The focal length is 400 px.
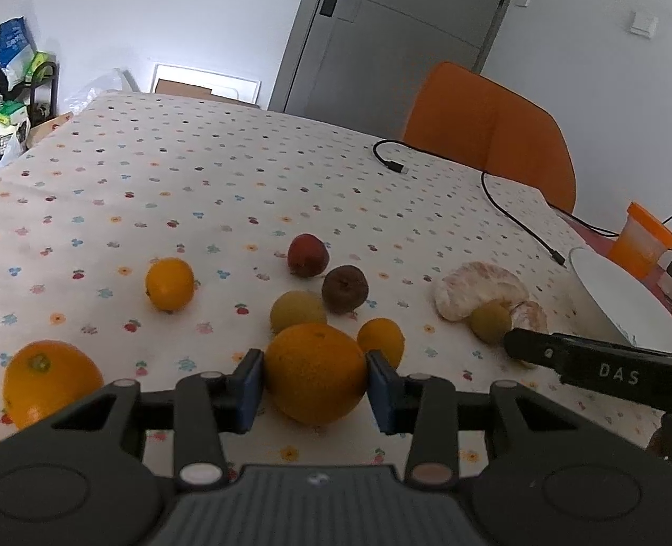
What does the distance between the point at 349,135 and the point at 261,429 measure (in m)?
0.435

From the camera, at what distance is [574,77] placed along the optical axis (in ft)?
3.543

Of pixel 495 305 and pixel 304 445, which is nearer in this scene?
pixel 304 445

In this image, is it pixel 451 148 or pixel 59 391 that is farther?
pixel 451 148

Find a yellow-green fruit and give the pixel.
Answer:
(294, 309)

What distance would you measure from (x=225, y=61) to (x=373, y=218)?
4.770 ft

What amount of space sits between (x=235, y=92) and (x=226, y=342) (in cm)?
157.4

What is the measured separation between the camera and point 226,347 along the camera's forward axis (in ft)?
0.572

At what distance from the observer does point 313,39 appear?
4.650 ft

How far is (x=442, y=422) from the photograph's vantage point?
0.080 metres

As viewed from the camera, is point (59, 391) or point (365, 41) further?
point (365, 41)

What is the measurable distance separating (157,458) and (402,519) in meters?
0.108

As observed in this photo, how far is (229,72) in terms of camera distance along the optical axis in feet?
4.774

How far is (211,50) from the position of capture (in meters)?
1.377

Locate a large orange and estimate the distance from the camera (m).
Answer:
(315, 372), 0.131 m

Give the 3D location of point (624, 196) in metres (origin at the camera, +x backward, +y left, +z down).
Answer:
(-0.907, -0.841, -0.215)

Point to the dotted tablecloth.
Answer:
(215,187)

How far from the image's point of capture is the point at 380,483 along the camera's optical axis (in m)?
0.058

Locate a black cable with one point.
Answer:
[507,214]

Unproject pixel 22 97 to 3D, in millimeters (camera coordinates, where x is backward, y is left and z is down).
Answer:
(-1127, 1291, -725)

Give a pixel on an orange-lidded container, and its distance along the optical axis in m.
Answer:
(644,240), 0.457 m

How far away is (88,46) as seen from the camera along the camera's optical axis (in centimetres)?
122.1

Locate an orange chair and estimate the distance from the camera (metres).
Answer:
(490, 139), 0.787 metres
